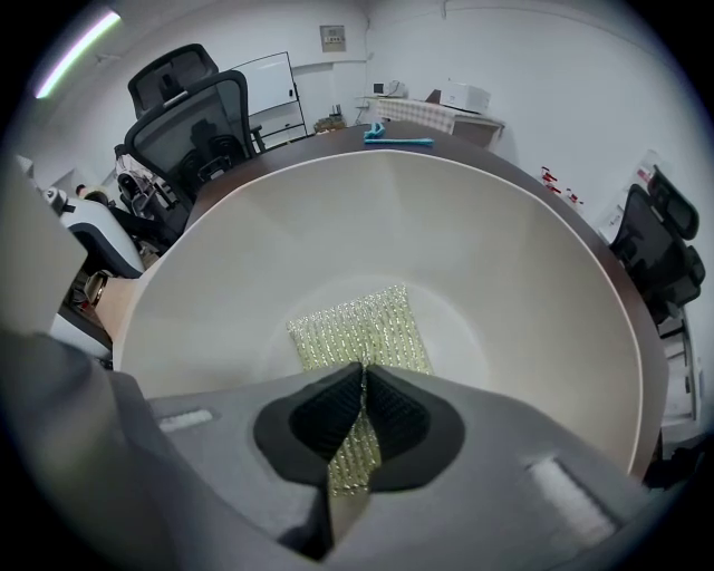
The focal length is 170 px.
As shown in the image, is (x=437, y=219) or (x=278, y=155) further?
(x=278, y=155)

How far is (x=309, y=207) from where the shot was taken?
0.413 ft

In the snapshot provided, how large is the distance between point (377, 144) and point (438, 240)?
1.339 ft

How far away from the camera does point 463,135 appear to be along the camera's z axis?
4.010ft

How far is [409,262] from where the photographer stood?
145mm

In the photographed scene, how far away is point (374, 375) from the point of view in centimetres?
9.3

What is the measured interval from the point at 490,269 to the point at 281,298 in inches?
6.95

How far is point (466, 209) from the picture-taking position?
0.108 metres

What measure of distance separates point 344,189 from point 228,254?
104 millimetres

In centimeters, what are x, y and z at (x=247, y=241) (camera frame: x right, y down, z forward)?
(-9.0, -3.1, 11.9)

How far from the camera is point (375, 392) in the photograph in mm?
92

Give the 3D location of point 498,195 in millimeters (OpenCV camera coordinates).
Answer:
(96, -60, 92)

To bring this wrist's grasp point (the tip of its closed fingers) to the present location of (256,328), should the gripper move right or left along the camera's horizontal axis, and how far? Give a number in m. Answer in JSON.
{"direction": "left", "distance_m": 0.087}

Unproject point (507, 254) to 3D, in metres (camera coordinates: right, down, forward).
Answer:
(0.106, -0.019, 0.100)

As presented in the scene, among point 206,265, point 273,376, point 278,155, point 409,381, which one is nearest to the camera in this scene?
point 409,381

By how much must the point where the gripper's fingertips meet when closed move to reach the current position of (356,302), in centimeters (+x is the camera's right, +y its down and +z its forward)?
(0.4, -3.3, 4.3)

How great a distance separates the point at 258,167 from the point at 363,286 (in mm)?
477

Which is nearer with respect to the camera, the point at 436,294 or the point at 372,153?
the point at 372,153

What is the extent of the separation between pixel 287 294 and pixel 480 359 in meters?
0.171

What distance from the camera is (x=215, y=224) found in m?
0.098

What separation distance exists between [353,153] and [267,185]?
69mm

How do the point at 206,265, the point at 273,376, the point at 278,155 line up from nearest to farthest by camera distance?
the point at 206,265
the point at 273,376
the point at 278,155

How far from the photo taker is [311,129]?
102.24 inches

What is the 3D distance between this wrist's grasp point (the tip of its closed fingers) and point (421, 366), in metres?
0.062

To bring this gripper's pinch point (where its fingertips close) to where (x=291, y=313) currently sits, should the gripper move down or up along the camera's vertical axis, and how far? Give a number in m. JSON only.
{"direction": "up", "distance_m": 0.022}

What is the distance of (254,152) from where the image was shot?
638mm

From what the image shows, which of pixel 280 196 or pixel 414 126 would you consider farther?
pixel 414 126
